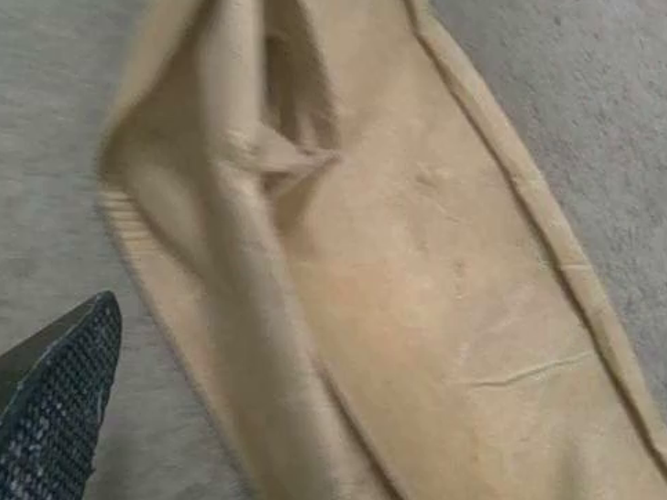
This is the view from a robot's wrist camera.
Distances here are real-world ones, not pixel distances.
How far does the spot at pixel (660, 381) sit from the spot at pixel (83, 336)? Reply in plain English. Answer: Close to 20.9 cm.
So how far away from us is the spot at pixel (472, 362) in this picture? Reply in plain English. Answer: 19.1 cm.
For this photo, is the spot at pixel (414, 178) or the spot at pixel (83, 336) closer to the camera? Reply in plain English. Answer: The spot at pixel (83, 336) is the nearer one.
How far back from the lens is the spot at pixel (401, 115)? Reply in plain English. Answer: The camera is 20.7 cm from the spot at pixel (401, 115).
Measure how far the spot at pixel (401, 115) and the spot at pixel (414, 178) are from each other. Reply in plain English. Answer: Close to 1.6 cm.
Is it the spot at pixel (660, 381) or the spot at pixel (216, 379) that's closer to the camera? Reply in plain English. Answer: The spot at pixel (216, 379) is nearer.
